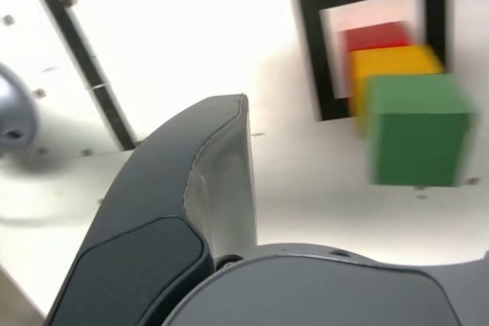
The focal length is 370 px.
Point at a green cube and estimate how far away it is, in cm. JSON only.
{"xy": [422, 115], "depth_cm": 14.5}
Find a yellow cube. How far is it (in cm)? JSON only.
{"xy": [413, 60], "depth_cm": 20.1}
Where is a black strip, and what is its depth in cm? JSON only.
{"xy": [66, 23], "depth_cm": 29.3}
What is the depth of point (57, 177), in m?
0.39
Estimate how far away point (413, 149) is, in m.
0.15
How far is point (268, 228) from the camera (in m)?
0.38
